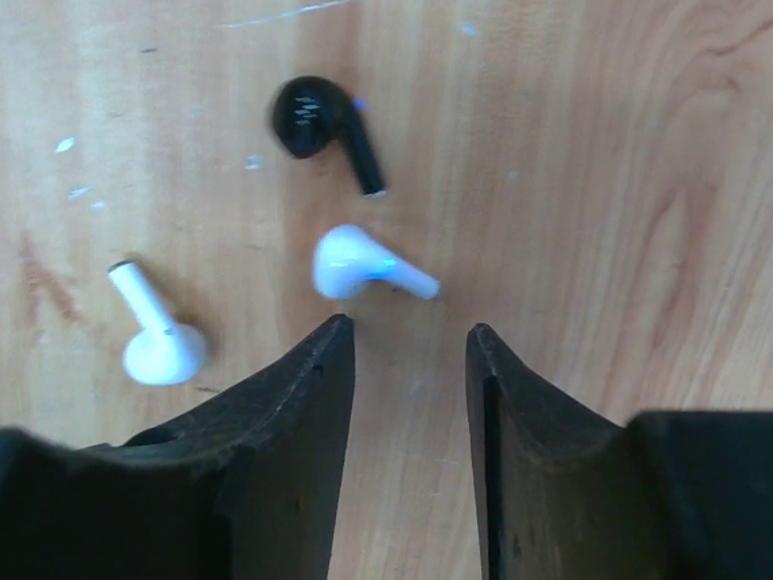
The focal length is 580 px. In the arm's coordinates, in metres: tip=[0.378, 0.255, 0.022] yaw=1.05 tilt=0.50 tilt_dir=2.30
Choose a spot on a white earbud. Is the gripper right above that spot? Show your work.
White earbud: at (166, 353)
Spot straight below the gripper: (405, 322)
Gap right in the picture ≈ -0.060 m
Gap up in the picture ≈ 0.002 m
Picture right, in the arm's axes = (cos(yaw), sin(yaw)) = (cos(1.05), sin(1.05)) = (0.498, 0.867)
Picture up, in the arm's axes = (-sin(yaw), cos(yaw)) = (-0.867, 0.498)
Move = gap right × picture right + gap up × picture up = -0.060 × (0.498, 0.867) + 0.002 × (-0.867, 0.498) = (-0.032, -0.051) m
Target = tip + move = (0.378, 0.255) + (-0.032, -0.051) = (0.346, 0.204) m
Distance to move = √((-0.032)² + (-0.051)²) = 0.060 m
Lined up (within 0.02 m)? 0.060 ≥ 0.02, so no
